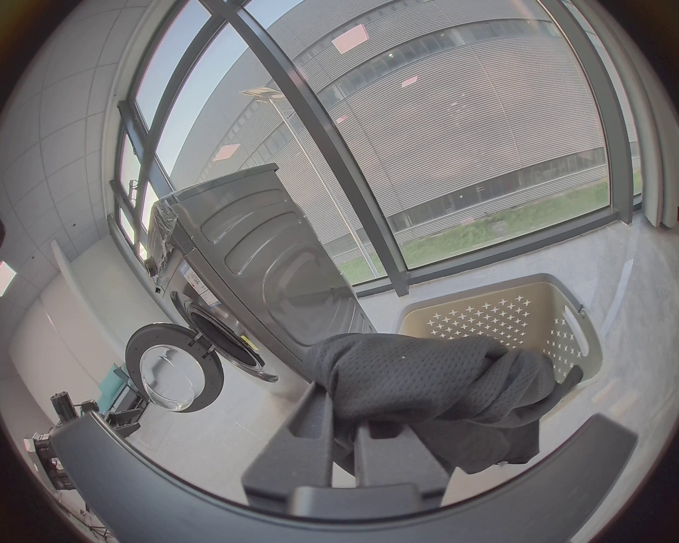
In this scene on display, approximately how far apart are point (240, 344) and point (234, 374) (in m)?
1.03

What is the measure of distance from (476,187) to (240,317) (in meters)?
1.04

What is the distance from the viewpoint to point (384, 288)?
1.09m

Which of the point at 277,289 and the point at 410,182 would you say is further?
the point at 410,182

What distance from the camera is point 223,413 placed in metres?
0.84

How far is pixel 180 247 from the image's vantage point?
272 millimetres

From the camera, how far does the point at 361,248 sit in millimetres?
1072

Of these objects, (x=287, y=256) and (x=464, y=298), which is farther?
(x=287, y=256)

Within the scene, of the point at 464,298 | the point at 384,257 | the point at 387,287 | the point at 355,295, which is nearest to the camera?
the point at 464,298

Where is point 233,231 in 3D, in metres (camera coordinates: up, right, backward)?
(0.089, -0.239, -0.372)

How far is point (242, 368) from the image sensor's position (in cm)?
67.8

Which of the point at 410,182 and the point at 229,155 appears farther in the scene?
the point at 229,155

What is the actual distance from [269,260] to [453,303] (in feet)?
1.49

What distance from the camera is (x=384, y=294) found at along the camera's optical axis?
1084mm

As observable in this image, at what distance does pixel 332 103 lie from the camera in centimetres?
66.7

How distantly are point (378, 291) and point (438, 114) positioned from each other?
0.98 meters

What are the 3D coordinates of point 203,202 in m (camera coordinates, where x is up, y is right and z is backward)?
(0.146, -0.290, -0.322)

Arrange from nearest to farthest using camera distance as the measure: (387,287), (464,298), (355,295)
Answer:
(464,298), (355,295), (387,287)

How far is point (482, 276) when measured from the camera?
0.76 meters

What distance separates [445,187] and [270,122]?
934mm

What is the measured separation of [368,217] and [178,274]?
72.0 cm

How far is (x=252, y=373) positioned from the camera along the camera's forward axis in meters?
0.66

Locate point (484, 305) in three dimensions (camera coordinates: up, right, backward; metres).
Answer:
(-0.081, 0.332, -0.350)
